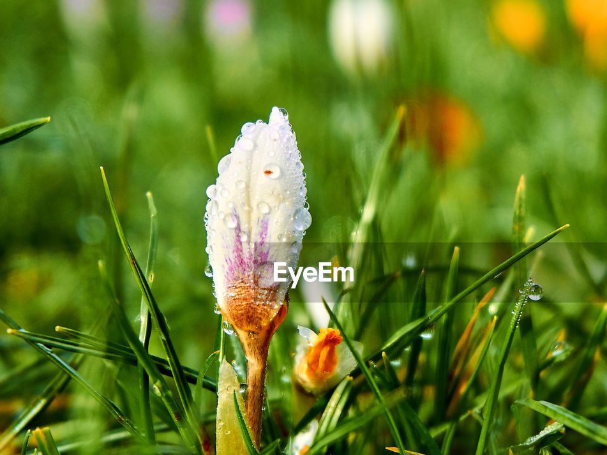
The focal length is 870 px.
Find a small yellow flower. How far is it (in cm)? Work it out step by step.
Position in the image: (323, 360)
Edges: (313, 394), (332, 328)
Size in the image = √((332 - 313)² + (394 - 328)²) = 69 px
Real size ≈ 1.1 cm
Distance from the camera = focal length · real size / size in the image = 870 · 1.1 / 69 = 13.9 cm
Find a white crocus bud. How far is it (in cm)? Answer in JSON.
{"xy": [253, 252], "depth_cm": 12.9}
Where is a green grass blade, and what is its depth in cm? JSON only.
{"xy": [486, 420], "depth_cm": 13.7}
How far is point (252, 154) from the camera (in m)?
0.127
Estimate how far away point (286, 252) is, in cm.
12.9
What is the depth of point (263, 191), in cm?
12.7
